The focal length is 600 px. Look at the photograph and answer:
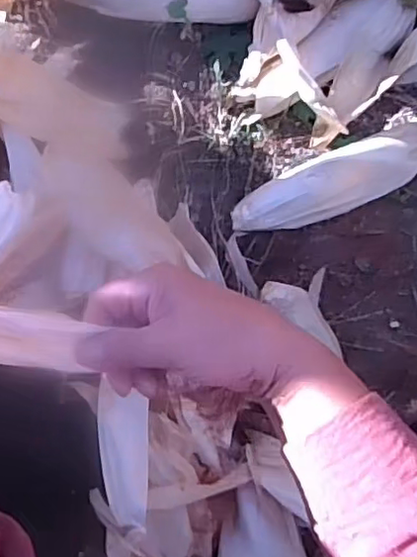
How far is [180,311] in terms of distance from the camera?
1.104ft

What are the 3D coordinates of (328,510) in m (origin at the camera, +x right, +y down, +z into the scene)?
(0.061, 0.122, 0.342)

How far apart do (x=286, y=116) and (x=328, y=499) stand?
50.4 centimetres

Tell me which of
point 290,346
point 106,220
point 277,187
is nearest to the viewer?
point 290,346

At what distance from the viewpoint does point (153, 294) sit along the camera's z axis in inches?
13.47

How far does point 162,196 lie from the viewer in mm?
673

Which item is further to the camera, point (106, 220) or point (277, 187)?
point (277, 187)

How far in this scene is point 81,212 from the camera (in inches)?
22.23

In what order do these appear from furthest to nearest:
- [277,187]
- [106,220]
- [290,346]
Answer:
[277,187]
[106,220]
[290,346]

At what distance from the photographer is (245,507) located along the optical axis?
0.639 meters

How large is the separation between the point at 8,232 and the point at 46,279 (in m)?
0.078

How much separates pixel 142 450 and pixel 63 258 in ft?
0.648

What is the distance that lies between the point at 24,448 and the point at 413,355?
1.806ft

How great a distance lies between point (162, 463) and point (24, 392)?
40.6 centimetres

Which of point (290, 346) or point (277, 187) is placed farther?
point (277, 187)

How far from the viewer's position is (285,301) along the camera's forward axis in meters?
0.623

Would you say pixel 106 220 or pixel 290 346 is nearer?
pixel 290 346

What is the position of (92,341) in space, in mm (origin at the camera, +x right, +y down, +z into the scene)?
(-68, 35, 342)

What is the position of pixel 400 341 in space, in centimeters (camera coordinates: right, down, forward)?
(20.7, 6.7, 70.1)

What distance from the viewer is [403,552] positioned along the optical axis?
318mm

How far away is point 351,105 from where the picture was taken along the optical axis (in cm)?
70.3

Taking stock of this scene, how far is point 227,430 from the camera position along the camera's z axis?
0.639 meters

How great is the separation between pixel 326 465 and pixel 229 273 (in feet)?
1.181
